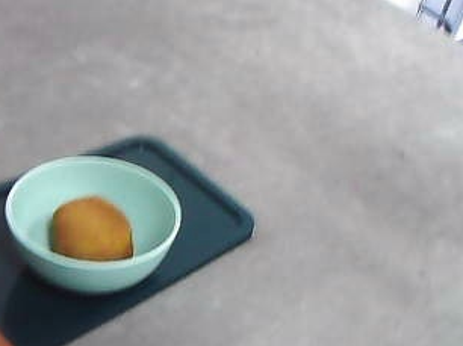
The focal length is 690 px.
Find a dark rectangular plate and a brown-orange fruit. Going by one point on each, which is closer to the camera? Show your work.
Dark rectangular plate: at (206, 218), depth ≈ 62.0 cm
Brown-orange fruit: at (90, 230), depth ≈ 50.4 cm
Comparison: 50.4 < 62.0
Closer: brown-orange fruit
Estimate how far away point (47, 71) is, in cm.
72.3
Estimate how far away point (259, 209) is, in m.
0.655
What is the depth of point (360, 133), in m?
0.814
